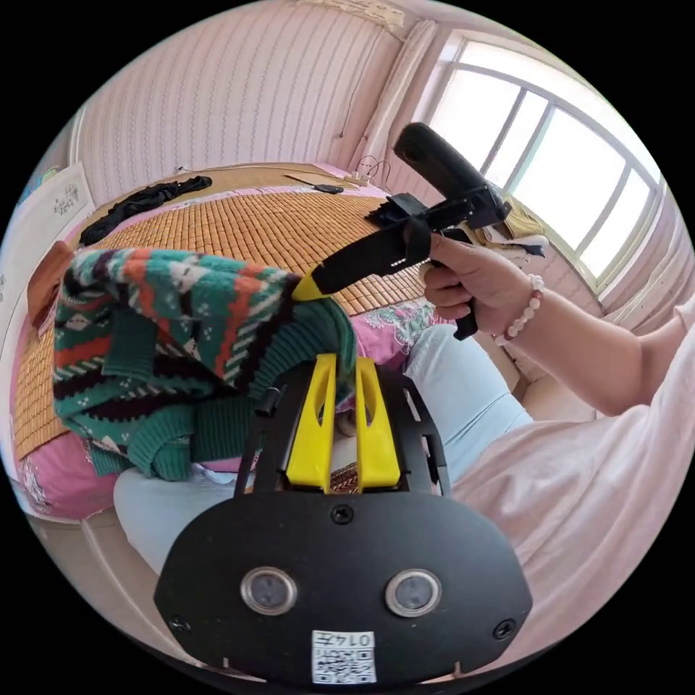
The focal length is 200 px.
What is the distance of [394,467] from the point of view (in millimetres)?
64

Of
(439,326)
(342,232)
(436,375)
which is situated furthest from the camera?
(342,232)

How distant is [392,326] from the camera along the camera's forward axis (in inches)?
17.17

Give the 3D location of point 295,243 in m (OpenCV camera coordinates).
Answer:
(-0.155, -0.317, 0.517)

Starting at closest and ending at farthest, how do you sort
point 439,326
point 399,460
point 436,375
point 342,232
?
1. point 399,460
2. point 436,375
3. point 439,326
4. point 342,232

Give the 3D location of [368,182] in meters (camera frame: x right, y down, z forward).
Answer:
(0.132, -1.224, 1.138)

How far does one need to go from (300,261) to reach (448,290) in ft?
1.376

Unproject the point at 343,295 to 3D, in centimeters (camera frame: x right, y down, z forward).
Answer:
(-1.5, -13.2, 43.6)

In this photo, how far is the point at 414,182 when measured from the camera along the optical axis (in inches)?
54.18

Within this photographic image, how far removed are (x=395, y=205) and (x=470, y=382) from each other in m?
0.770

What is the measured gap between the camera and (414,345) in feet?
1.537

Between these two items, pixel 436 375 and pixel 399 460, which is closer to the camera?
pixel 399 460

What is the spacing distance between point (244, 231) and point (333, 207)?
17.06 inches

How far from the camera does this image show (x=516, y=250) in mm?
502

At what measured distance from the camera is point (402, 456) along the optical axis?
0.067m

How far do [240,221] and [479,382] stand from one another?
2.566 feet

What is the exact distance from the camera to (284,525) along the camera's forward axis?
42mm

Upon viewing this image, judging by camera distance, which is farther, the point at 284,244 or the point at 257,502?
the point at 284,244

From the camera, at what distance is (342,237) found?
1.951 ft

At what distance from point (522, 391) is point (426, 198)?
1.804 m

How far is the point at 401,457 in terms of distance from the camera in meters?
0.067

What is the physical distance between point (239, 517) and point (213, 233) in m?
0.696

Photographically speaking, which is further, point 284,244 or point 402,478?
point 284,244
